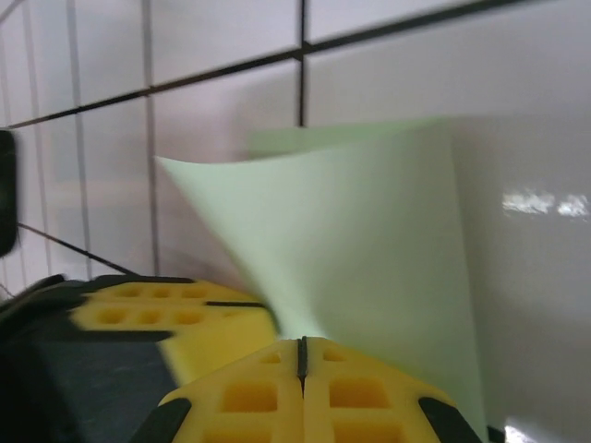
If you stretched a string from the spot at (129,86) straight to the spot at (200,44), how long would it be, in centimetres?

6.6 centimetres

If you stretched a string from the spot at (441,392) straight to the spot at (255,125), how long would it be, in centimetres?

10.2 centimetres

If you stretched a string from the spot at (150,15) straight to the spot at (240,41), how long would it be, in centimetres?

7.0 centimetres

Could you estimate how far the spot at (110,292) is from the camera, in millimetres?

133 millimetres

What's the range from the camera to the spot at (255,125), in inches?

5.2 inches

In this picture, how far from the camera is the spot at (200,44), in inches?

5.8 inches

